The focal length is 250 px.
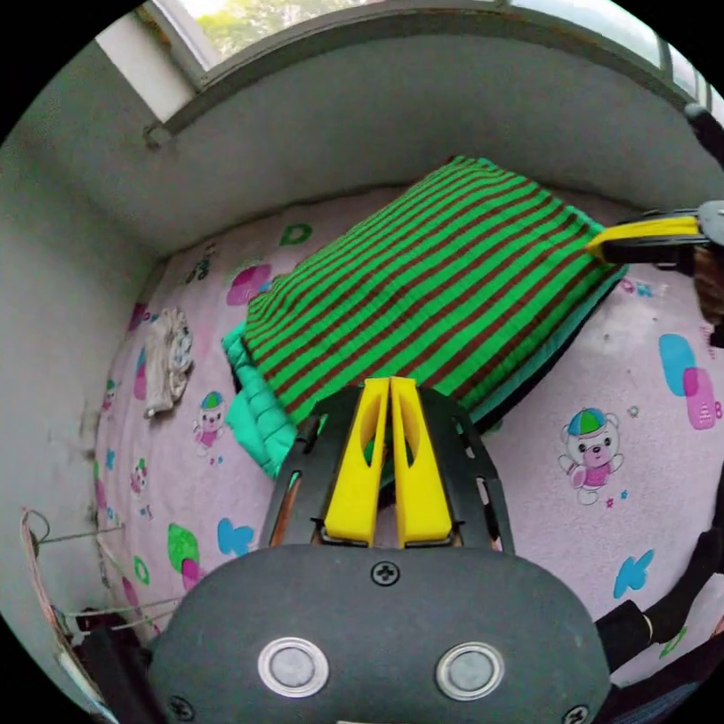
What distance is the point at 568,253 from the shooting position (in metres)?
0.146

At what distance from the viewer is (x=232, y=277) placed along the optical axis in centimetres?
51.4

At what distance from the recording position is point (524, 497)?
21.5cm

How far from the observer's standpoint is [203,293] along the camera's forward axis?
53.5 centimetres

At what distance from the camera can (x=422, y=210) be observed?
0.678 feet

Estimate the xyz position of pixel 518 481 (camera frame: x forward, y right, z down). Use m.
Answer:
(0.224, 0.173, 0.130)

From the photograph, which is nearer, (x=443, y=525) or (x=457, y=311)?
(x=443, y=525)

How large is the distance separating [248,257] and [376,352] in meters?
0.505

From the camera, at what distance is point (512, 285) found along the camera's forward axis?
0.501 ft

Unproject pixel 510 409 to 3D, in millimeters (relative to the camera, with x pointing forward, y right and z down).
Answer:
(256, 172, 53)

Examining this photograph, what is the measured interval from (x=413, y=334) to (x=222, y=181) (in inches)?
24.65

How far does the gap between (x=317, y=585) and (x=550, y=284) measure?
0.680 feet

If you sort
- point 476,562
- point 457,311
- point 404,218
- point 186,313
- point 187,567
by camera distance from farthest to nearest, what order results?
1. point 186,313
2. point 187,567
3. point 404,218
4. point 457,311
5. point 476,562

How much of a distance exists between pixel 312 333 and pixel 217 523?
1.153ft

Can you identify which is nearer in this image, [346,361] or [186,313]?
[346,361]

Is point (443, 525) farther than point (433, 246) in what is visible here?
No

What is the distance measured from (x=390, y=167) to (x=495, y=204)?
358 mm

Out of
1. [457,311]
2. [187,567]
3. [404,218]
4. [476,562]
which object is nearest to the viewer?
[476,562]

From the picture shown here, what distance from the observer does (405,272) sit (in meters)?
0.181

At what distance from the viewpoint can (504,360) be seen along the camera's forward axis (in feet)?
0.468

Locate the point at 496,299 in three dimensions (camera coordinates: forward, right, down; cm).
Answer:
(15.3, 9.0, -4.4)

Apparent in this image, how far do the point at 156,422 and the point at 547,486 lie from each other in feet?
2.293

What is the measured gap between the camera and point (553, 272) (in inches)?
5.74
